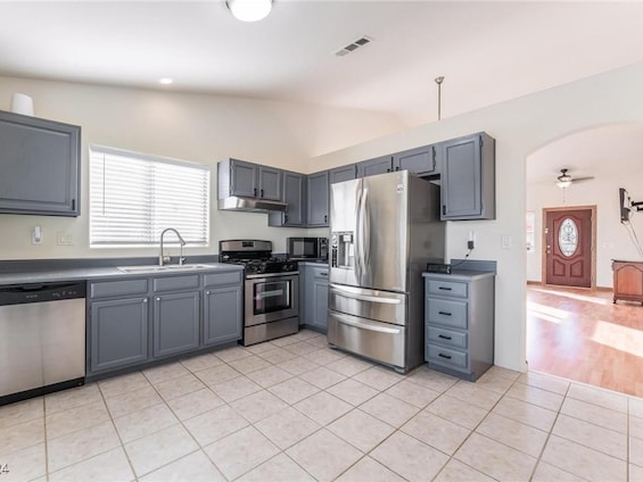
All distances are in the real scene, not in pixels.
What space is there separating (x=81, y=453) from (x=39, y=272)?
5.36ft

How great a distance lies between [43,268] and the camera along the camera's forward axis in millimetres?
2746

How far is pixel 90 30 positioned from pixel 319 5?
1.65 meters

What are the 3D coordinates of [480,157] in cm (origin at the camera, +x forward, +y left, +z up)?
(295, -145, 76)

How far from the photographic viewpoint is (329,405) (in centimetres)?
235

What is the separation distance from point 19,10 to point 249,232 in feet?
9.44

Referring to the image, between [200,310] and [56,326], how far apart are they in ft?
3.80

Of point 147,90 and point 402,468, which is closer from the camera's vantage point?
point 402,468

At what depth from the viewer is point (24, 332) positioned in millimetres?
2232

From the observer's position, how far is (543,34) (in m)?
2.92

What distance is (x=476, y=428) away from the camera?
2103 mm

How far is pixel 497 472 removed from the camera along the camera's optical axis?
67.3 inches

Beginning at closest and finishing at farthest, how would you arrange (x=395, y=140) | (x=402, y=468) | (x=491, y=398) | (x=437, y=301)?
(x=402, y=468)
(x=491, y=398)
(x=437, y=301)
(x=395, y=140)

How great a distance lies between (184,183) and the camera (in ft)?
12.3

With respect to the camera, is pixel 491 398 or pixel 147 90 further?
pixel 147 90

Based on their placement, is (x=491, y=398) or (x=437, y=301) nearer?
(x=491, y=398)

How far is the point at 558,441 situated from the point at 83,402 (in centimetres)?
322

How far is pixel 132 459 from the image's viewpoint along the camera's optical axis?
1.71 meters

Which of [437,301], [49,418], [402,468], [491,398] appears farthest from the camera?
[437,301]

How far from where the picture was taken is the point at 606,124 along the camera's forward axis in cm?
266

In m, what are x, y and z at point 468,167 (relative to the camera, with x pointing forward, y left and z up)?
(3.02, -1.37, 0.69)

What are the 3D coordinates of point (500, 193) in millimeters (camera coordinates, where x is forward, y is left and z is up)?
(3102, -1704, 454)

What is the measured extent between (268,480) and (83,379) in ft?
6.26
